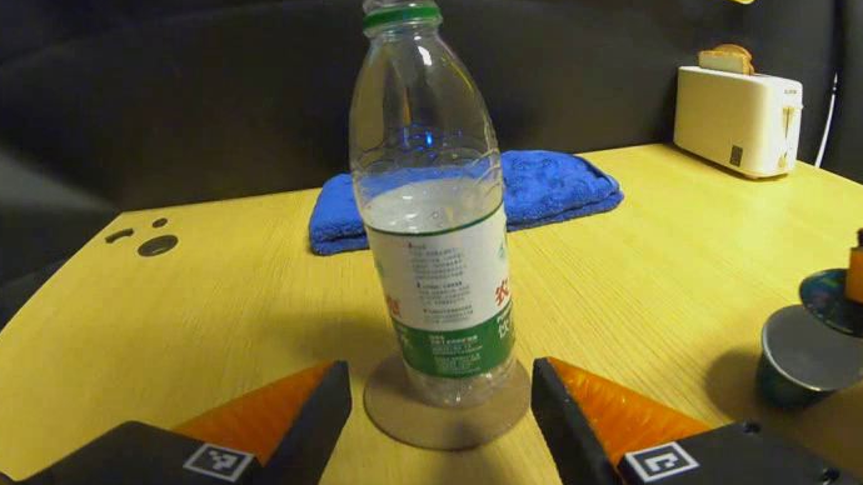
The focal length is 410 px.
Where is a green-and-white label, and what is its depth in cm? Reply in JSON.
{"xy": [447, 286], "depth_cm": 15.0}
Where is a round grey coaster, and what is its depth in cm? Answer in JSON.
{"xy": [444, 420], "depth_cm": 17.8}
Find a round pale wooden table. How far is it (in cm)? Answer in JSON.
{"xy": [681, 276], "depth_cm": 29.5}
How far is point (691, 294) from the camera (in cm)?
27.0
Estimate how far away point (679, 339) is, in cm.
22.7
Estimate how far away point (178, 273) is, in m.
0.326
